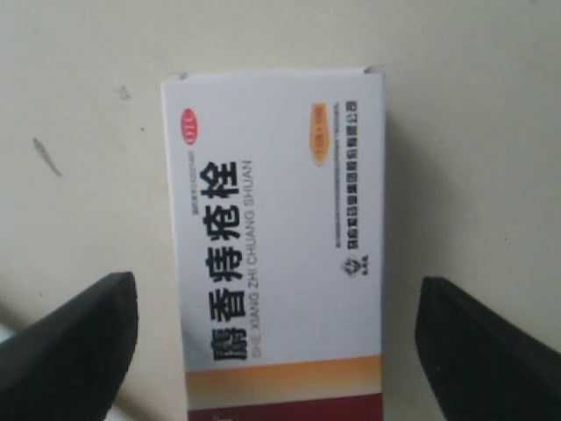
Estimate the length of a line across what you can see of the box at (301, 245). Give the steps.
Real size: about 5.7 cm
Edges: (175, 249), (383, 244)
Size in pixels = sqrt((383 - 175)^2 + (249 - 244)^2) = 208 px
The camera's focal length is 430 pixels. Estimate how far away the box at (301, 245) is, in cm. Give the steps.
Distance = focal length * real size / size in pixels = 430 * 5.7 / 208 = 11.8 cm
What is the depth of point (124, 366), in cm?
10.7
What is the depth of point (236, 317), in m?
0.120
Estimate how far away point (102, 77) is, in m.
0.136
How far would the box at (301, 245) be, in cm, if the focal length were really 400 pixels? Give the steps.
Distance = focal length * real size / size in pixels = 400 * 5.7 / 208 = 11.0 cm
